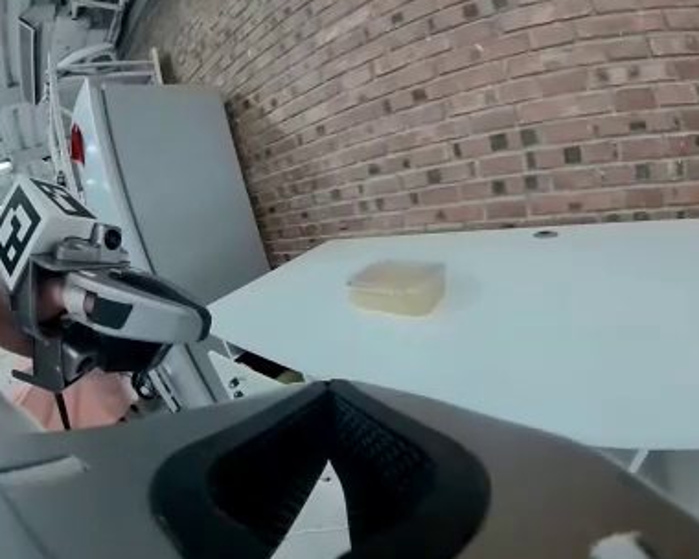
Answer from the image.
[INFO] viewer distance to point x=252, y=296: 70 cm.
[INFO] distance from camera to point x=252, y=151: 112 cm.
[INFO] d(point x=552, y=153, point x=252, y=296): 85 cm.
[INFO] farther one between point x=552, y=153 and point x=438, y=265: Point x=552, y=153.
